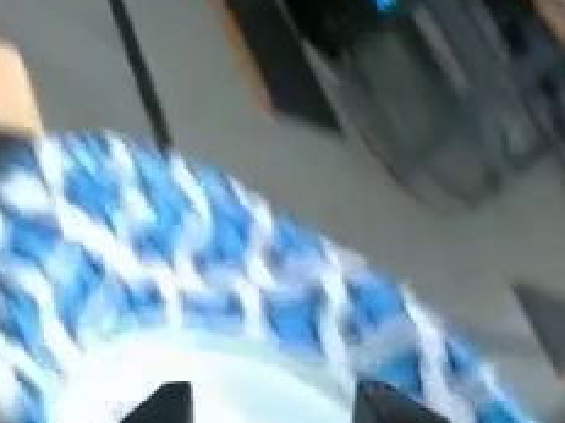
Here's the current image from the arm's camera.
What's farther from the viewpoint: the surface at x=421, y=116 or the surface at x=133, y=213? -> the surface at x=421, y=116
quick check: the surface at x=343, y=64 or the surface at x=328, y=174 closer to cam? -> the surface at x=328, y=174
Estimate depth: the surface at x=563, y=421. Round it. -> 2.8 m
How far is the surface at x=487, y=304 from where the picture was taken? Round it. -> 3.0 m
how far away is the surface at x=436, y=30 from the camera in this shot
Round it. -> 3.4 m
